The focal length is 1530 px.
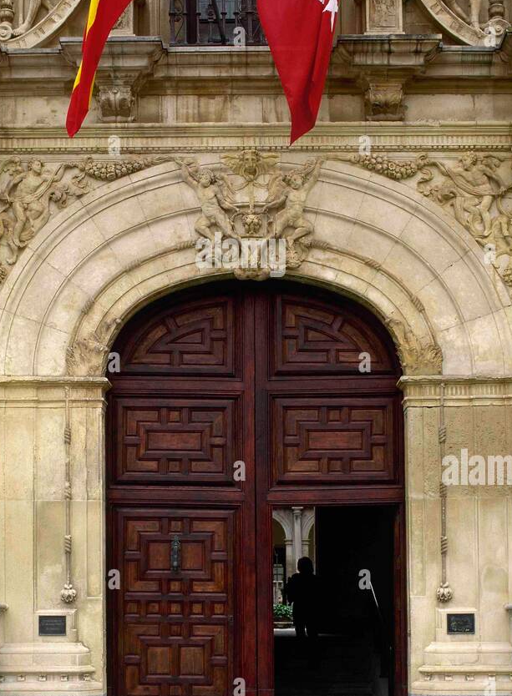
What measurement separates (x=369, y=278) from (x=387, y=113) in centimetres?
159

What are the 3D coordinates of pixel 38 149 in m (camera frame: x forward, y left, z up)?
(14.48, 2.08, 1.89)

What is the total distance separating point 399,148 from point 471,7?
1559 millimetres

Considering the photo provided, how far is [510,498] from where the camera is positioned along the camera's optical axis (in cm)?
1412

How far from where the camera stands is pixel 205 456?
14542 mm

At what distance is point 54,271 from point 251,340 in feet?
6.52

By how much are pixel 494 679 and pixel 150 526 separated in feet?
11.4

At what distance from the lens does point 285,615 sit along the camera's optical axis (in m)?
30.7

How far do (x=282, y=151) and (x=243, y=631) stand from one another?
4.55 m

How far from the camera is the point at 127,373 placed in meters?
14.6

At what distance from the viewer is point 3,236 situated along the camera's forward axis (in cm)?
1438

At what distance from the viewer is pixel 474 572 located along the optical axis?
46.3 ft

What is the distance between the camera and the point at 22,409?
560 inches

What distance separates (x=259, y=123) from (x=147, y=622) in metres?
4.83

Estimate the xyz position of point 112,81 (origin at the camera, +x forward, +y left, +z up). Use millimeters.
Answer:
(14204, 1346, 2499)

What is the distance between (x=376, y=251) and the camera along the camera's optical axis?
47.5 ft

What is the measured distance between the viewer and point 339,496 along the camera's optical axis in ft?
47.6

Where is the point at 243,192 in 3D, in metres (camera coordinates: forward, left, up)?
(14.46, 0.12, 1.48)
